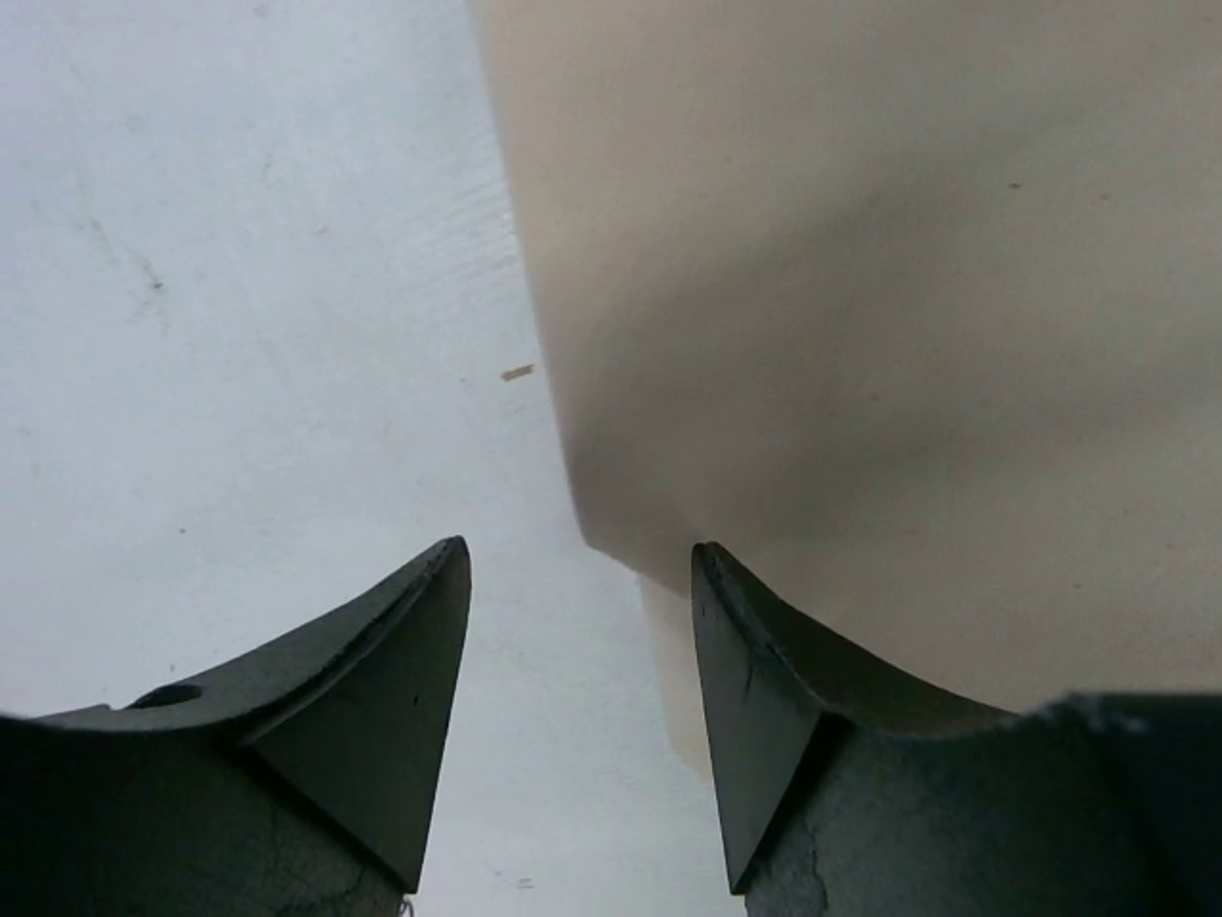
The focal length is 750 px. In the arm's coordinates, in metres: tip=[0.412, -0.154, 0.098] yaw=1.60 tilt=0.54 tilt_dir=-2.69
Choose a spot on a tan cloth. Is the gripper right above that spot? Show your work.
Tan cloth: at (875, 258)
Where the gripper would land: (658, 425)
Error right in the picture ≈ 0.050 m
Error up in the picture ≈ 0.056 m
Picture right, in the arm's axes = (cos(yaw), sin(yaw)) = (cos(1.60), sin(1.60)) = (-0.029, 1.000)
Picture up, in the arm's axes = (-sin(yaw), cos(yaw)) = (-1.000, -0.029)
Move = error right × picture right + error up × picture up = 0.050 × (-0.029, 1.000) + 0.056 × (-1.000, -0.029) = (-0.057, 0.048) m
New position = tip + move = (0.412, -0.154) + (-0.057, 0.048) = (0.355, -0.106) m
Length of the move = √((-0.057)² + 0.048²) = 0.075 m
Lined up (within 0.02 m)? 0.075 ≥ 0.02, so no
